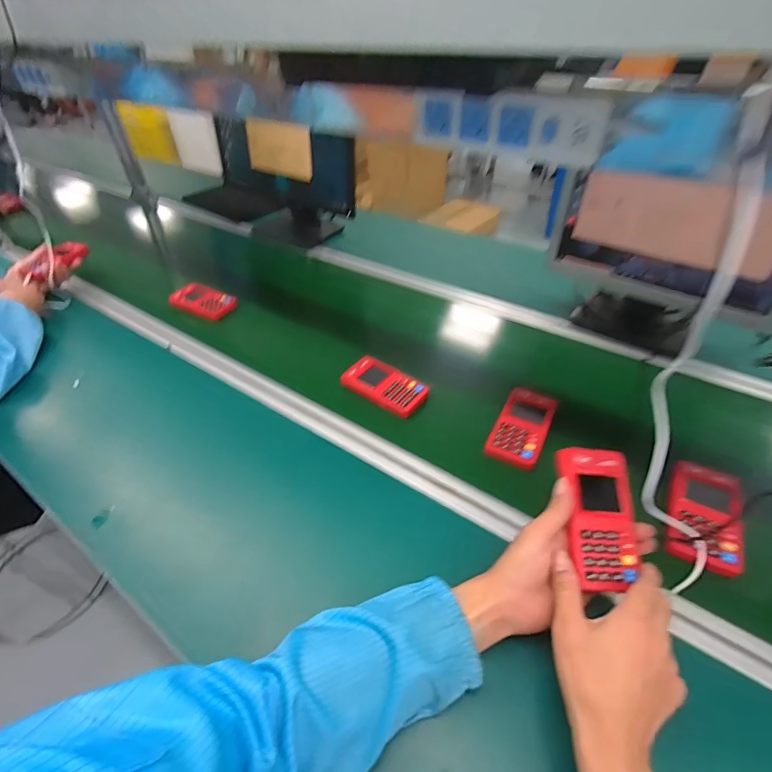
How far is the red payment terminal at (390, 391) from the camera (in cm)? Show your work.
Edge pixels: (349, 367), (420, 405)
Physical size ≈ 13.3 cm
Size in the image = √((420 - 349)² + (405 - 367)²) = 81 px
Focal length ≈ 420 px
Depth = focal length · physical size / size in the image = 420 · 13.3 / 81 = 69.0 cm
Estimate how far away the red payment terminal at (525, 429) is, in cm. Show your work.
Edge pixels: (533, 391), (505, 463)
Physical size ≈ 11.4 cm
Size in the image = √((533 - 505)² + (463 - 391)²) = 77 px
Depth = focal length · physical size / size in the image = 420 · 11.4 / 77 = 62.2 cm
